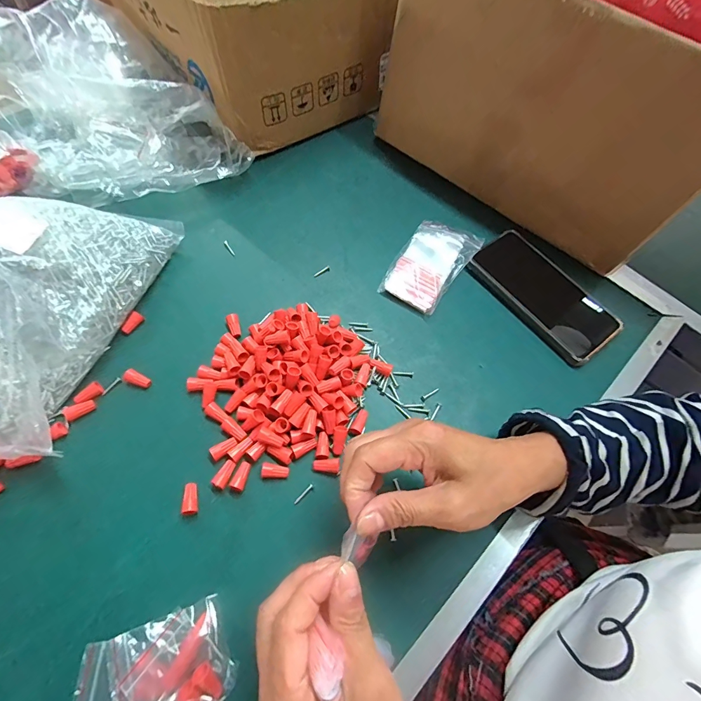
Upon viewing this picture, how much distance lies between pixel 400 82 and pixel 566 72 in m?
0.179

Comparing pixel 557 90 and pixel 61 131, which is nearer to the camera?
pixel 557 90

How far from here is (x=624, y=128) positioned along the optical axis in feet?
1.104

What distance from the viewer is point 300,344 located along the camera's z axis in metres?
0.347

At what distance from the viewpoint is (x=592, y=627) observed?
0.232m

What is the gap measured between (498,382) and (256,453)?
0.238 m

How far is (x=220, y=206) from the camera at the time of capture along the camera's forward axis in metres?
0.446

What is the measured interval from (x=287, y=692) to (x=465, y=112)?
49.8 centimetres

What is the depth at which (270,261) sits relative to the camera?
0.411 m

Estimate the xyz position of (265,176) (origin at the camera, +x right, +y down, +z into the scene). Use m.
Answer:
(-0.110, -0.224, 0.478)

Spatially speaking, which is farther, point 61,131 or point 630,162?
point 61,131

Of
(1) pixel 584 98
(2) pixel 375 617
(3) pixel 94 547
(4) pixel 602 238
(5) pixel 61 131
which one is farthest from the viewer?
(5) pixel 61 131

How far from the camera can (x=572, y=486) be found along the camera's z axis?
0.253m

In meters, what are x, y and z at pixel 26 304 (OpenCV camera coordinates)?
(-0.252, -0.036, 0.289)

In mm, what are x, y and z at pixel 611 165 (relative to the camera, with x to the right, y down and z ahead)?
(263, -186, 374)

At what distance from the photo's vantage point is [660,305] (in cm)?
41.3

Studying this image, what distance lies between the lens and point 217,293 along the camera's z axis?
38.9cm

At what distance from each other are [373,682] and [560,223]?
446mm

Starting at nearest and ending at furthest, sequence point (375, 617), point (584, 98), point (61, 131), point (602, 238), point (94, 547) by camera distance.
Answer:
point (375, 617) → point (94, 547) → point (584, 98) → point (602, 238) → point (61, 131)

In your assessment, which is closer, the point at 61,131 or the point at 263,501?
the point at 263,501

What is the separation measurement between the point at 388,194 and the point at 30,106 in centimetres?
44.0

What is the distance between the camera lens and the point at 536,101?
0.360 metres

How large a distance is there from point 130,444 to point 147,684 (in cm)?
16.7
